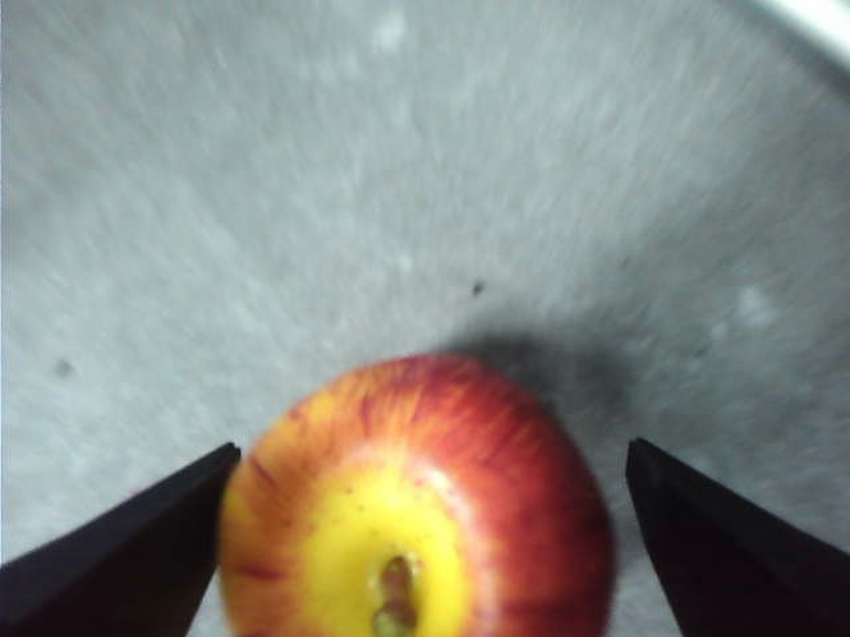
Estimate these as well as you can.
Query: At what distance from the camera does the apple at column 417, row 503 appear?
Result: Measured from the camera, the apple at column 417, row 503 is 93 mm away.
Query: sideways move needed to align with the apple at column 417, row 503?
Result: The arm's lateral step to align the jaws with the apple at column 417, row 503 is 4 mm to the left.
